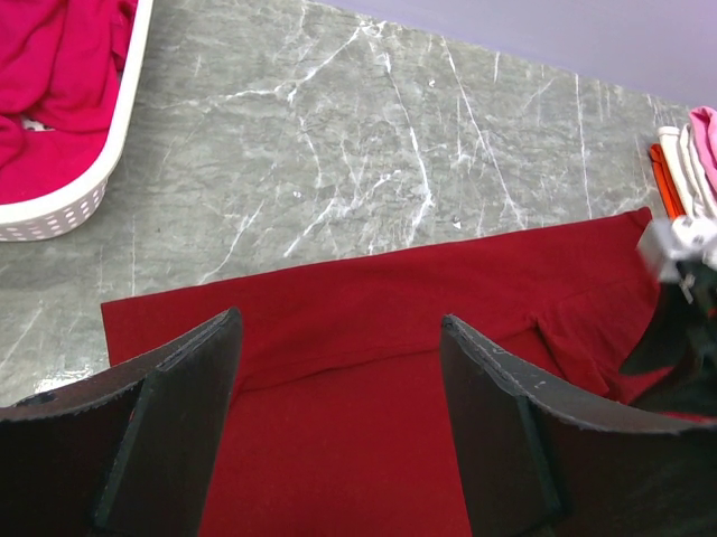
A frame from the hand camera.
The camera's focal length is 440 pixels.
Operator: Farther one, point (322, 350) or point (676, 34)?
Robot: point (676, 34)
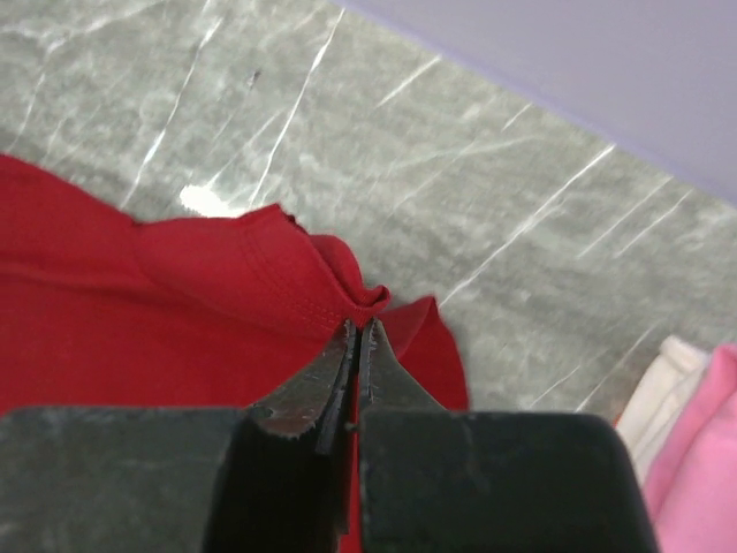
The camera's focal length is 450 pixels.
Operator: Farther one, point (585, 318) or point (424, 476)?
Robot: point (585, 318)
